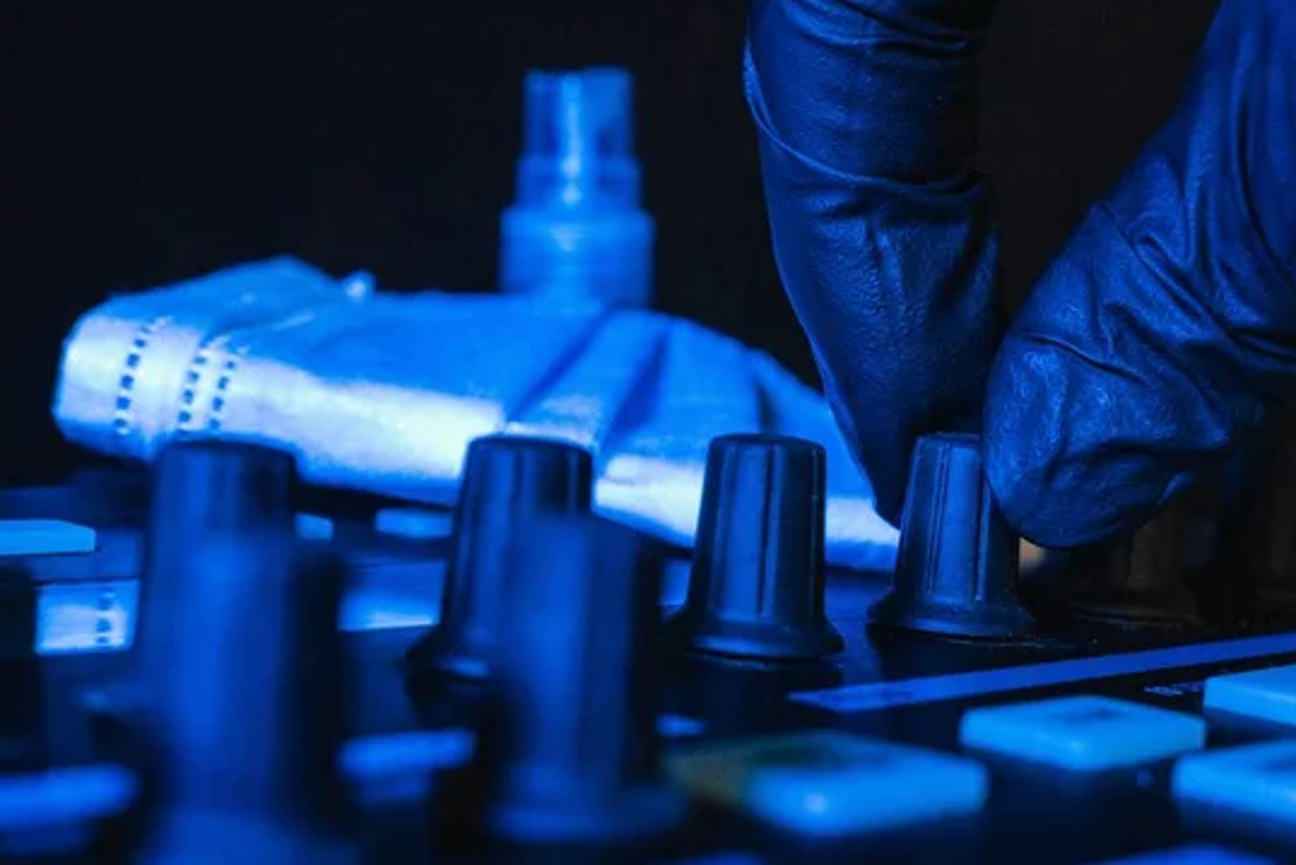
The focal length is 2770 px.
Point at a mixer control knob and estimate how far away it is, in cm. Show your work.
Location: (249, 690)
Edge pixels: (244, 454), (249, 858)
Apparent span = √((249 - 244)² + (858 - 454)²) = 404 px
Real span ≈ 2.7 cm
Depth = focal length × real span / apparent span = 2770 × 2.7 / 404 = 18.5 cm
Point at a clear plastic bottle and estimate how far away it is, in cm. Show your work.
Location: (579, 196)
Edge pixels: (576, 73), (579, 302)
Apparent span = √((579 - 576)² + (302 - 73)²) = 229 px
Real span ≈ 3.5 cm
Depth = focal length × real span / apparent span = 2770 × 3.5 / 229 = 42.3 cm
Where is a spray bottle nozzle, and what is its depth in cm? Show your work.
Location: (579, 140)
Edge pixels: (576, 206), (581, 71)
Apparent span = √((581 - 576)² + (206 - 71)²) = 135 px
Real span ≈ 2.1 cm
Depth = focal length × real span / apparent span = 2770 × 2.1 / 135 = 43.1 cm
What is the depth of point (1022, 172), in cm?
45.2
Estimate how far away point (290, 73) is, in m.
0.410
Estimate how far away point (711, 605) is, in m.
0.248
